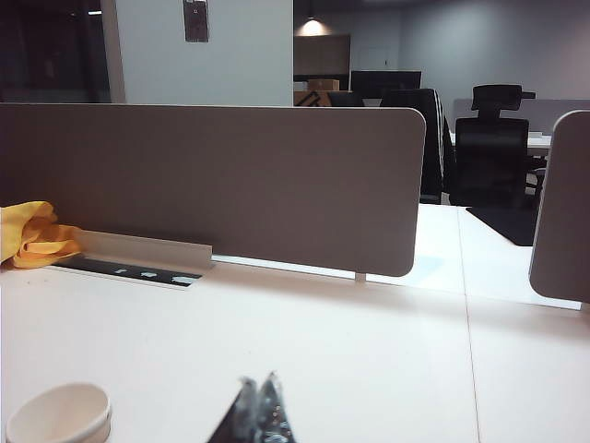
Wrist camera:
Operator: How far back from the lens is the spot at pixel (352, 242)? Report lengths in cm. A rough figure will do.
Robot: 83 cm
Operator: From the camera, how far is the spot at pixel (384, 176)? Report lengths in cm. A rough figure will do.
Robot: 77 cm
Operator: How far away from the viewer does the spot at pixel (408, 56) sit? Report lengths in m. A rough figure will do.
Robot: 5.95 m
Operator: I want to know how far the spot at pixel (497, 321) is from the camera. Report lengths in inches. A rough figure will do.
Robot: 28 in
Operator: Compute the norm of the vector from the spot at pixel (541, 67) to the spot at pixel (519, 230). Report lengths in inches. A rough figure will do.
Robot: 193 in
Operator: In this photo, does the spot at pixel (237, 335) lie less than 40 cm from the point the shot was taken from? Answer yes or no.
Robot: no
